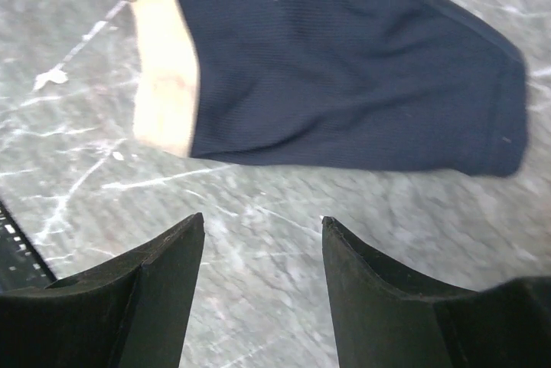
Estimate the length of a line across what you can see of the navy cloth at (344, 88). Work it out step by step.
Actual size ~ 20.2 cm
Edge pixels: (200, 88), (525, 88)
Apparent size = 525 - 200 = 325 px
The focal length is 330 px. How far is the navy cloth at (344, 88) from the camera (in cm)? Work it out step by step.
Depth = focal length * actual size / apparent size = 330 * 20.2 / 325 = 20.5 cm
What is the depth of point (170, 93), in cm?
22.9
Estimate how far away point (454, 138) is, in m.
0.20
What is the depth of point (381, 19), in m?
0.20
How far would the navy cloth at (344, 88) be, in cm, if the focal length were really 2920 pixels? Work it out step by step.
Depth = focal length * actual size / apparent size = 2920 * 20.2 / 325 = 181.5 cm
